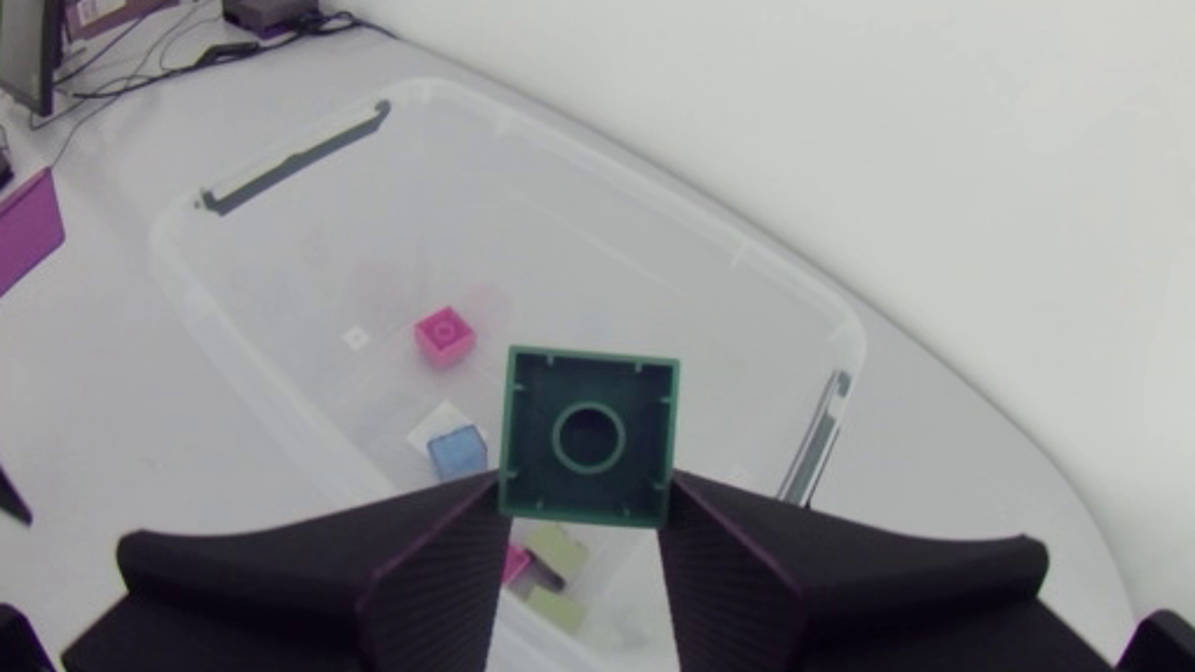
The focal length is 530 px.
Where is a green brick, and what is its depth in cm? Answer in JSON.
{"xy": [591, 434], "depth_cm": 9.8}
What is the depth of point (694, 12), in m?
0.441
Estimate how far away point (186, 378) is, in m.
0.315
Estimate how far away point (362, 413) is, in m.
0.332
